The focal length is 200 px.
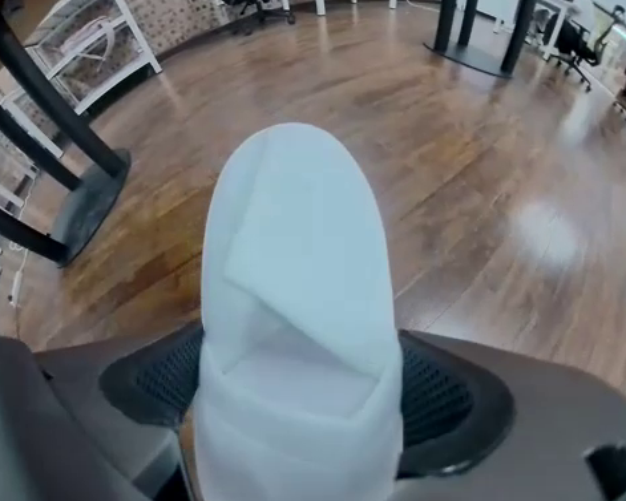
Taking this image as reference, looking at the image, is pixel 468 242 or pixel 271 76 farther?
pixel 271 76

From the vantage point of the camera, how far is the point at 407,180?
18.08 inches

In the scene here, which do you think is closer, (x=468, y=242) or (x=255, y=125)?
(x=468, y=242)

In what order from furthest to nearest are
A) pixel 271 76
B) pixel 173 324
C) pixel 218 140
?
1. pixel 271 76
2. pixel 218 140
3. pixel 173 324

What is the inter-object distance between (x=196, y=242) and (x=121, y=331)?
29.9 centimetres

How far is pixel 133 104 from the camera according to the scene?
0.860 m

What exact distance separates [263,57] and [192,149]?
0.898 metres

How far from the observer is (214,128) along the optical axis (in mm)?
602

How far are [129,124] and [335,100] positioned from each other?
1.137 metres

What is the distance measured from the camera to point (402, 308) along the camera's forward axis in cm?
35.1

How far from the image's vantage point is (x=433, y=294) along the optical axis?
35.7 centimetres

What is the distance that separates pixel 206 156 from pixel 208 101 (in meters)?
0.432

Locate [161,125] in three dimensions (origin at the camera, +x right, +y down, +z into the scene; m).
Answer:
(-0.685, -0.559, 0.663)

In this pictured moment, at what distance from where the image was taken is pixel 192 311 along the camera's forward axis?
14.47 inches

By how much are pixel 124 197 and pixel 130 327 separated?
0.457m

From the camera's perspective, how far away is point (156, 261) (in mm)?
414

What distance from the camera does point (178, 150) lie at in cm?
56.8

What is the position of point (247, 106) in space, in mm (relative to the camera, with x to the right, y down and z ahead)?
(-248, -557, 642)

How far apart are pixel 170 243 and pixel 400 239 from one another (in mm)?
534

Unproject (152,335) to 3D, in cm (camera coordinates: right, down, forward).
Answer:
(-34.6, 19.6, 35.1)

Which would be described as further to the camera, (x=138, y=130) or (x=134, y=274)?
(x=138, y=130)

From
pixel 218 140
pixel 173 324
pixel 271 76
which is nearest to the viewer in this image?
pixel 173 324

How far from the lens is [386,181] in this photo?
456mm
